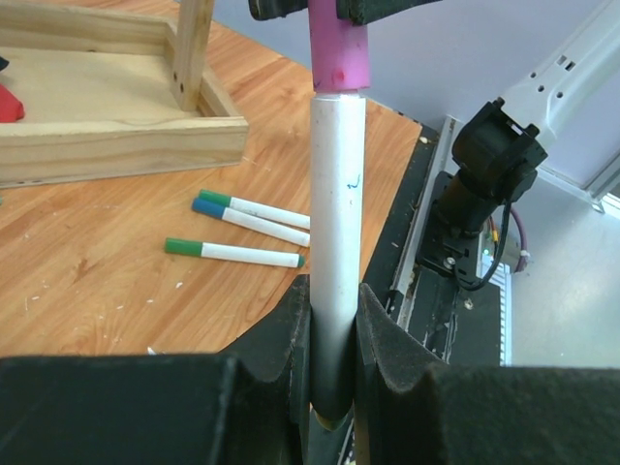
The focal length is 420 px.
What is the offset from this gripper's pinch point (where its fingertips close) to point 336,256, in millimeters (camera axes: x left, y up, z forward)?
(3, 15, -51)

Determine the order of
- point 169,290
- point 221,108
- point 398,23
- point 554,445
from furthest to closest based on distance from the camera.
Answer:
point 398,23 > point 221,108 > point 169,290 > point 554,445

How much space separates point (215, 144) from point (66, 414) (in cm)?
42.1

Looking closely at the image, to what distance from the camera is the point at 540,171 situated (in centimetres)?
69.6

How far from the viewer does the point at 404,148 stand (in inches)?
24.38

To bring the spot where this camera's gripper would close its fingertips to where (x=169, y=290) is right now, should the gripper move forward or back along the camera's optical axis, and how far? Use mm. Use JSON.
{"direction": "forward", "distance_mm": 189}

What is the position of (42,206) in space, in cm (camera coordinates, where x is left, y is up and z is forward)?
(22.0, 2.1, 35.7)

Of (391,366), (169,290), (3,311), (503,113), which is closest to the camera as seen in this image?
(391,366)

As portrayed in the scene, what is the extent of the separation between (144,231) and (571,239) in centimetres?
56.8

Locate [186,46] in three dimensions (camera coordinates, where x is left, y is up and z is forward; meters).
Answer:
(0.132, 0.201, 0.459)

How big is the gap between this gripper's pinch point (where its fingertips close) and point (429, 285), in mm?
309

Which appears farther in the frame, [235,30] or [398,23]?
[235,30]

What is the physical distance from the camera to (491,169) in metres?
0.41

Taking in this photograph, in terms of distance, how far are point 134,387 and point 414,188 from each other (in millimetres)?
554

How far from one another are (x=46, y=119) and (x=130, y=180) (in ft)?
0.34

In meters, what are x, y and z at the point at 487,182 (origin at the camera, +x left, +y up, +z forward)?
(-0.184, 0.052, 0.420)

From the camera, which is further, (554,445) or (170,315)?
(170,315)

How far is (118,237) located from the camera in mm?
358

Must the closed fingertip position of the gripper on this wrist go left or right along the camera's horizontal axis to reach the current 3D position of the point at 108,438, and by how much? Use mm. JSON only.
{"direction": "left", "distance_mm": 24}

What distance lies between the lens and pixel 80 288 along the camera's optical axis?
31.7 centimetres

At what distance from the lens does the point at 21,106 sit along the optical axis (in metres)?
0.41

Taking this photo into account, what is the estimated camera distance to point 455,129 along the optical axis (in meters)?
0.72

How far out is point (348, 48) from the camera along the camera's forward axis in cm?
8.3

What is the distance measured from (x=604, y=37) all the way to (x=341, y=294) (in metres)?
0.41

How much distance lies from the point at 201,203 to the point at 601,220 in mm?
639

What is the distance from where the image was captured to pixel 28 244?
0.33 meters

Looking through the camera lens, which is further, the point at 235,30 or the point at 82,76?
the point at 235,30
